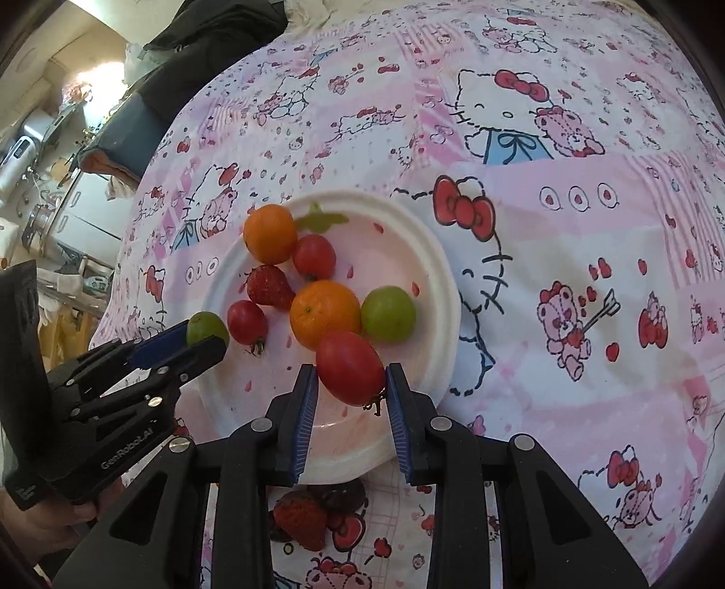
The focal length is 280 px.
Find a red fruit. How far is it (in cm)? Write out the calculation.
Location: (268, 287)
Edge pixels: (266, 305), (276, 267)
Span in the image = √((276 − 266)² + (305 − 267)²) = 39 px
Real span ≈ 2.9 cm
Depth = focal length × real span / span in the image = 280 × 2.9 / 39 = 20.8 cm
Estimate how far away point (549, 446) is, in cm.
9.7
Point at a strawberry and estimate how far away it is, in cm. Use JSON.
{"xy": [298, 514], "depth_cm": 12.5}
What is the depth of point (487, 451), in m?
0.07
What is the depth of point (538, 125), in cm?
14.1
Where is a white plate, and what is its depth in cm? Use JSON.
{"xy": [384, 246], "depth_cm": 17.9}
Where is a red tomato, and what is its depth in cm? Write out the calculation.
Location: (351, 371)
Edge pixels: (321, 339), (376, 394)
Span in the image = √((376 − 321)² + (394 − 339)²) = 78 px
Real span ≈ 3.6 cm
Depth = focal length × real span / span in the image = 280 × 3.6 / 78 = 12.9 cm
